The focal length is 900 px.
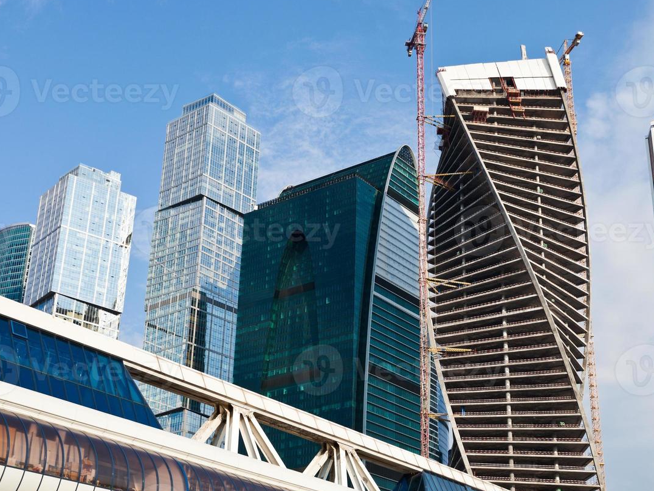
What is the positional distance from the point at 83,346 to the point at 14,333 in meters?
4.91

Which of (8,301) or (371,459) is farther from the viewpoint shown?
(371,459)

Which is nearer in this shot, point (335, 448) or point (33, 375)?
point (33, 375)

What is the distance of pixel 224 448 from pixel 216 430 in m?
2.87

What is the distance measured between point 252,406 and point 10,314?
19.2m

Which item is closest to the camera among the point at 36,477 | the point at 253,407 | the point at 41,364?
the point at 36,477

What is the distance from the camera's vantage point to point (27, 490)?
3885 cm

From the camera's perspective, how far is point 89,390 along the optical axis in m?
48.3

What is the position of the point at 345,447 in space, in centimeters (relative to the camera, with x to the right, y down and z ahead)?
(138, 1499, 6654)

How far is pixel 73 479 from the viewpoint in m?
40.6

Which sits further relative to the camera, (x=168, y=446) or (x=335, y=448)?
(x=335, y=448)

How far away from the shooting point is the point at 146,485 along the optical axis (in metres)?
43.8

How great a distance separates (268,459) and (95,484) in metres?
17.9

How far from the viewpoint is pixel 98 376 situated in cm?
4971

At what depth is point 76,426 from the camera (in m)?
44.1

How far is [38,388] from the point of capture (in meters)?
44.8

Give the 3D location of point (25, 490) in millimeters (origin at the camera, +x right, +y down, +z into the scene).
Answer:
(-12861, 10473, 38789)

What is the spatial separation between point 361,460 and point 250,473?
1950cm

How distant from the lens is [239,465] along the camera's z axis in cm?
5235

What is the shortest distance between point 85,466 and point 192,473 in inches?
286

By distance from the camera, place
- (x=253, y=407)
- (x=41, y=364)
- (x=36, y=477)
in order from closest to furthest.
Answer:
(x=36, y=477) → (x=41, y=364) → (x=253, y=407)

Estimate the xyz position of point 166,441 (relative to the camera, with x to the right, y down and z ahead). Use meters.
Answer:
(-8.68, 10.63, 48.99)

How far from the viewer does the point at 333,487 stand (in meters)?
58.8
